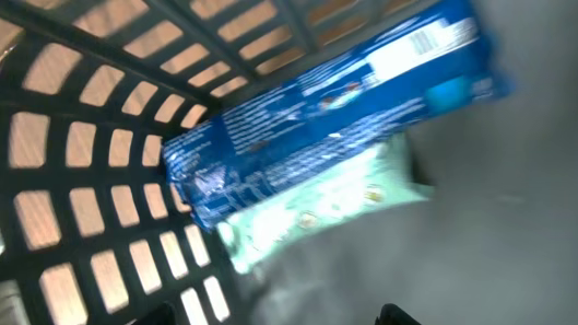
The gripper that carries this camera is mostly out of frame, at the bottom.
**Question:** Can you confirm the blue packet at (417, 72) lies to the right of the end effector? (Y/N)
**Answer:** Y.

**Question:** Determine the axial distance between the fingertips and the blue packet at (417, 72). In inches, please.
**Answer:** 4.2 inches.

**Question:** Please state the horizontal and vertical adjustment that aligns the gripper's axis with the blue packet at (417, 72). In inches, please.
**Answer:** 2.7 inches to the right, 2.0 inches up.

